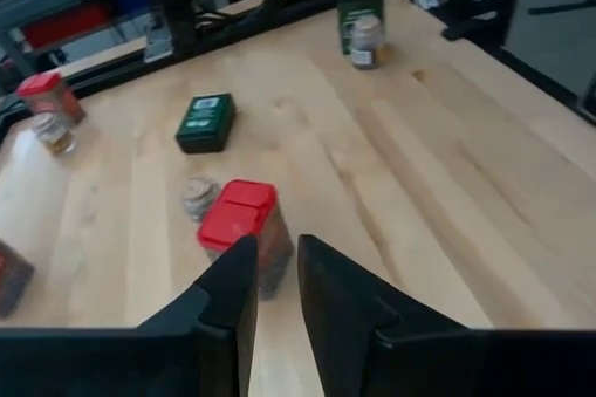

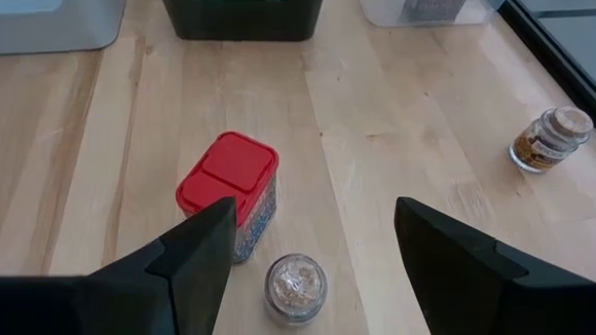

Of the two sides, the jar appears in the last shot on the right.
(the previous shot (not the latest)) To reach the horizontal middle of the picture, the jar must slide right.
